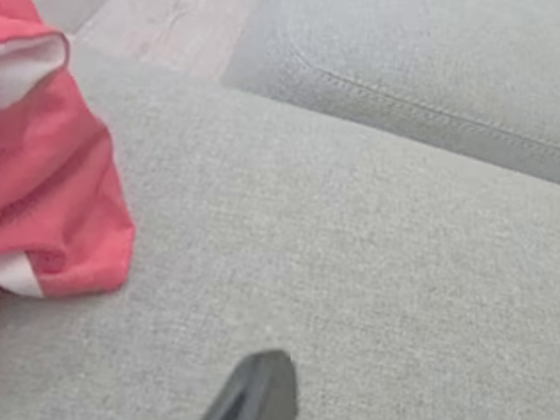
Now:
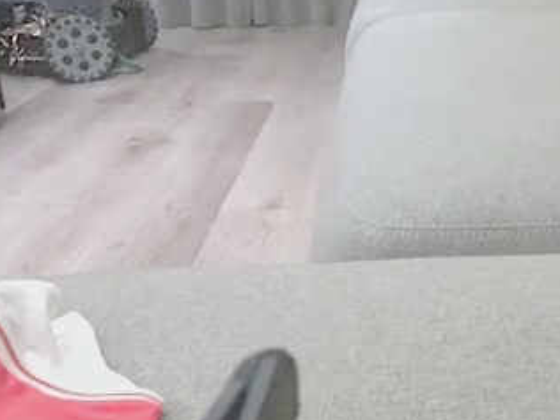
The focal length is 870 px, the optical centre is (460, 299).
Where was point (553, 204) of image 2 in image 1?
[505, 106]
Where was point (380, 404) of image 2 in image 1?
[283, 297]
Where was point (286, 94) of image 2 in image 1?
out of view
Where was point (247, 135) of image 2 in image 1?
out of view
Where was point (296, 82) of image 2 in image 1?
out of view
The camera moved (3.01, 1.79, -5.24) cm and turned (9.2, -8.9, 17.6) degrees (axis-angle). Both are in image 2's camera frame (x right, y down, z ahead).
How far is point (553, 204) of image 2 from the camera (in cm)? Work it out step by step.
Match in image 1: (505, 106)
Lens distortion: small
With the camera's turn undone = (505, 106) rotated by (-9.2, 8.9, -17.6) degrees = (599, 220)
Disparity in x = 599 - 553 = 46 px
Pixels from centre = 599 - 460 = 139 px
Depth = (focal length · move right - pixels from centre · move ahead) / disparity = (870 · 3.01 - 139 · (-5.24)) / 46 = (2618.7 - (-728.36)) / 46 = 3347.06 / 46 = 72.8 cm
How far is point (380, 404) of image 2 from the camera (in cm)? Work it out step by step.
Match in image 1: (283, 297)
Lens distortion: small
With the camera's turn undone = (283, 297) rotated by (-9.2, 8.9, -17.6) degrees = (446, 468)
Disparity in x = 446 - 380 = 66 px
Pixels from centre = 446 - 460 = -14 px
Depth = (focal length · move right - pixels from centre · move ahead) / disparity = (870 · 3.01 - (-14) · (-5.24)) / 66 = (2618.7 - 73.36) / 66 = 2545.34 / 66 = 38.6 cm
